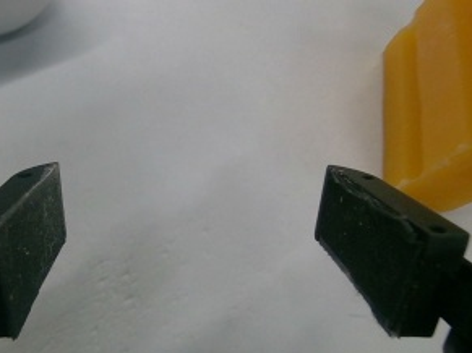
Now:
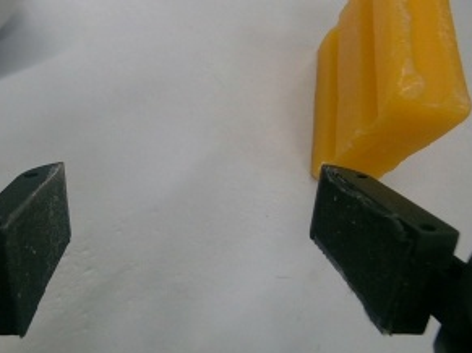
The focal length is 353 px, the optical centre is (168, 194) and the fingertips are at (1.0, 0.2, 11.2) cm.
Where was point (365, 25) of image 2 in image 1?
[463, 19]
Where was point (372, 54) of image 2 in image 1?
out of view
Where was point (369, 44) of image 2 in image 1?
[469, 42]
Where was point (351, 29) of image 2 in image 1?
[437, 27]
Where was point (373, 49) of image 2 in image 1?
out of view
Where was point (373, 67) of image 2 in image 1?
out of view
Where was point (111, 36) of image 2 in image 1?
[153, 30]
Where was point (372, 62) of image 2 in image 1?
out of view
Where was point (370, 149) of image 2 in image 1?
out of view
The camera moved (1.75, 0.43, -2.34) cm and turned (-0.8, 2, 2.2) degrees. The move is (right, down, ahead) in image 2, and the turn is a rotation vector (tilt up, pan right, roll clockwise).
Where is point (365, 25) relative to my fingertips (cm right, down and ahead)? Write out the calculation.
Match in image 1: (463, 19)
Lens distortion: small
Without the rotation = (463, 19) rotated by (0.8, -2, -2.2) degrees = (438, 7)
Disparity in x = 438 - 365 = 73 px
Pixels from centre = 438 - 168 = 270 px
Depth = (focal length * move right - pixels from centre * move ahead) / disparity = (353 * 1.75 - 270 * (-2.34)) / 73 = (617.75 - (-631.8)) / 73 = 1249.55 / 73 = 17.1 cm
Right of the camera = (x - centre x) * depth / focal length = (365 - 168) * 17.1 / 353 = 9.5 cm
Down from the camera = (y - centre y) * depth / focal length = (25 - 194) * 17.1 / 353 = -8.2 cm
From the fingertips = (right, down, depth) - fingertips = (9.5, -8.2, 17.1) - (1.0, 0.2, 11.2) = (8.5, -8.4, 5.9) cm
Between the fingers? no
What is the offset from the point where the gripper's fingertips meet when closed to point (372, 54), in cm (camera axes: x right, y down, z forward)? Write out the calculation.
Match in image 1: out of view, so can't triangulate
Depth: about 16.1 cm
Right of the camera = (x - centre x) * depth / focal length = (372 - 168) * 16.1 / 353 = 9.3 cm
Down from the camera = (y - centre y) * depth / focal length = (54 - 194) * 16.1 / 353 = -6.4 cm
From the fingertips = (right, down, depth) - fingertips = (9.3, -6.4, 16.1) - (1.0, 0.2, 11.2) = (8.3, -6.6, 4.9) cm
Between the fingers? no
